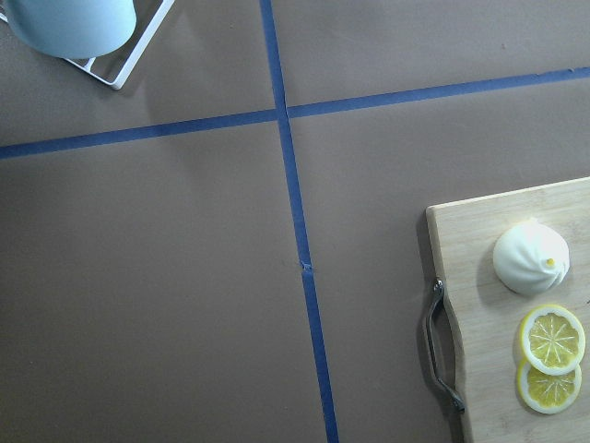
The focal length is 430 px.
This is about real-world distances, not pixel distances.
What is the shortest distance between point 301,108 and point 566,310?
284 millimetres

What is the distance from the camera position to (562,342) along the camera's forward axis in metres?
0.36

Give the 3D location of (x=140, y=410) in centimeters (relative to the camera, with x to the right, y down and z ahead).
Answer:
(-12.9, 15.5, 35.7)

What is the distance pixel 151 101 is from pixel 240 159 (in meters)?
0.09

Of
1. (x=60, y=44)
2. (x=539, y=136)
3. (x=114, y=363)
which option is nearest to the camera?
(x=60, y=44)

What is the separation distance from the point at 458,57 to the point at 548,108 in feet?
0.31

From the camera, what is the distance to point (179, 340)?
1.181ft

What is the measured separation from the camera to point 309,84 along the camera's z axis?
0.37m

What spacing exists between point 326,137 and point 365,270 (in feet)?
0.40

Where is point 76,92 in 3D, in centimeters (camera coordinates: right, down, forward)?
(-18.1, -10.8, 35.3)

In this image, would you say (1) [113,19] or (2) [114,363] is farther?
(2) [114,363]

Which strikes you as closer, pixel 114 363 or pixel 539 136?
pixel 114 363

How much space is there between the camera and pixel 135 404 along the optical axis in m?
0.36

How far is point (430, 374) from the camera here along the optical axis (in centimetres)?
37.6

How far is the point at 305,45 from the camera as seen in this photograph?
0.37 meters

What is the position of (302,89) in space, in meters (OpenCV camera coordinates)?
(0.006, -0.115, 0.368)

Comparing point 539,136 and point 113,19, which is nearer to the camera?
point 113,19

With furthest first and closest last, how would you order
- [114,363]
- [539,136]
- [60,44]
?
1. [539,136]
2. [114,363]
3. [60,44]

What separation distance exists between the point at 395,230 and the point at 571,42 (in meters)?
0.24

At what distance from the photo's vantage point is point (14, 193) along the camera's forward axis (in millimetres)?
350

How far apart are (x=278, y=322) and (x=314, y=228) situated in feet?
0.28

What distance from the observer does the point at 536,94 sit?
385 millimetres

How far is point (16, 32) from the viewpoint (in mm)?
254
